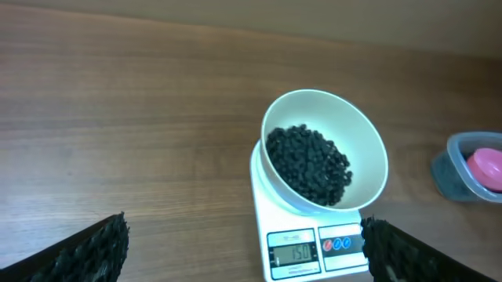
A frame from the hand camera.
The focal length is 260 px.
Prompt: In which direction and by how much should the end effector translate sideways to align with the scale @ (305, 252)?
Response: About 69 mm to the right, I think.

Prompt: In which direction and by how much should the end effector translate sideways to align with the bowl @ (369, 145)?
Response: About 161 mm to the right, I think.

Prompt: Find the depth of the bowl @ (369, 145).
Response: Depth: 350 mm.

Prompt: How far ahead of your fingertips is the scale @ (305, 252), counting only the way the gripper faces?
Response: 159 mm from the fingertips.

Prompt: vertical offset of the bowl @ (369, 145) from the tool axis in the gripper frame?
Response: Move the gripper 86 mm down.

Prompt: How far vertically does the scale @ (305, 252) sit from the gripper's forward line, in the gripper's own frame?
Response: Estimate: 199 mm down.

